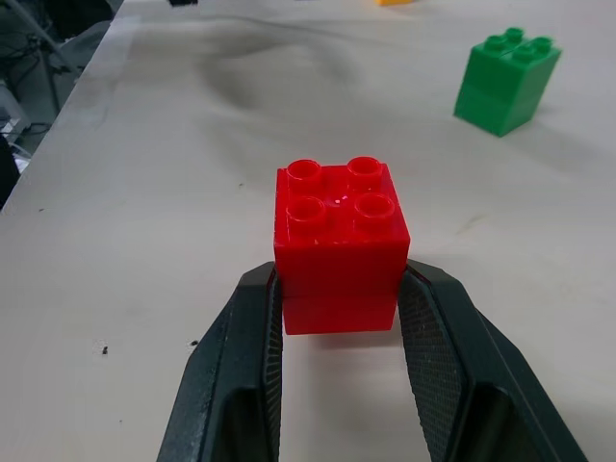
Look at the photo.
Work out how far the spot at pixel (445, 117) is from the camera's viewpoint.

21 cm.

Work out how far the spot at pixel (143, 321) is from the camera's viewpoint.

13 cm.

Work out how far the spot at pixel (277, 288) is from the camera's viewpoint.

9 cm.

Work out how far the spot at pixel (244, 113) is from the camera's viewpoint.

22 cm.

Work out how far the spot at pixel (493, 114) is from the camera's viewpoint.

19 cm.

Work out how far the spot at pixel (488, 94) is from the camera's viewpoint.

19 cm.

